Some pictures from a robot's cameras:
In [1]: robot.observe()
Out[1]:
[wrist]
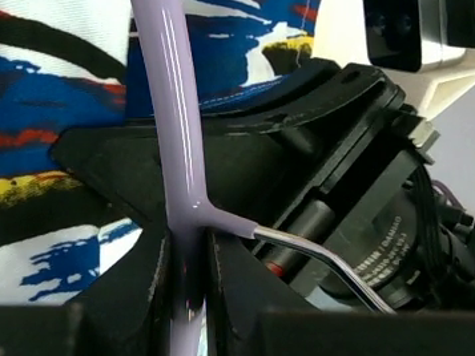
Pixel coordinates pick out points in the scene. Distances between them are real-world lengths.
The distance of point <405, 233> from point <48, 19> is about 6.2 inches.
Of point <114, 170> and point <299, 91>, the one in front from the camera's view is point <114, 170>.
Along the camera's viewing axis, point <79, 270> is 7.3 inches out.
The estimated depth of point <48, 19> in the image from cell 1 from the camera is 6.0 inches.
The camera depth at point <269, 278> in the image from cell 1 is 3.7 inches.
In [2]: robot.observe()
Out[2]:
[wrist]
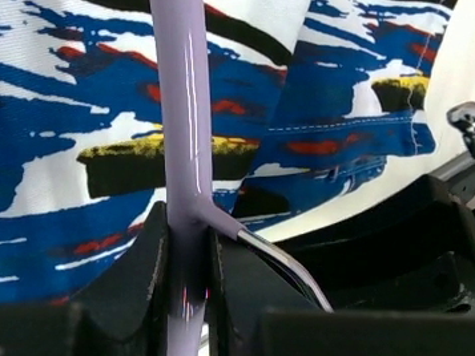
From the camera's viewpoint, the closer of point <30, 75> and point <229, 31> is point <30, 75>.
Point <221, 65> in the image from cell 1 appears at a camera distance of 10.5 inches.
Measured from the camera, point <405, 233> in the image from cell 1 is 8.6 inches away.
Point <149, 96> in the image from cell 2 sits 7.4 inches from the camera.
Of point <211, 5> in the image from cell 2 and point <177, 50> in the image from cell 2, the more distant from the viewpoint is point <211, 5> in the image from cell 2.
